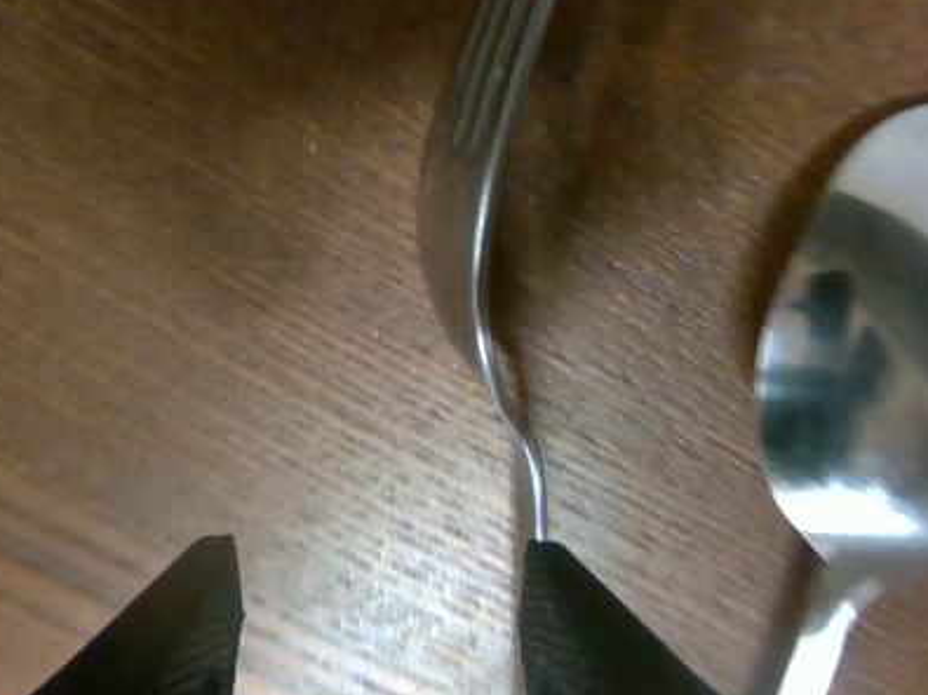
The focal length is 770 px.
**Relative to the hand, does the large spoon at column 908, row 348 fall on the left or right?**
Right

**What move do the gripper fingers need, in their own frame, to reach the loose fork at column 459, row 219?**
Right: 13mm; up: 35mm; forward: 33mm

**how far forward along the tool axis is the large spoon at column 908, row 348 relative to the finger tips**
29mm

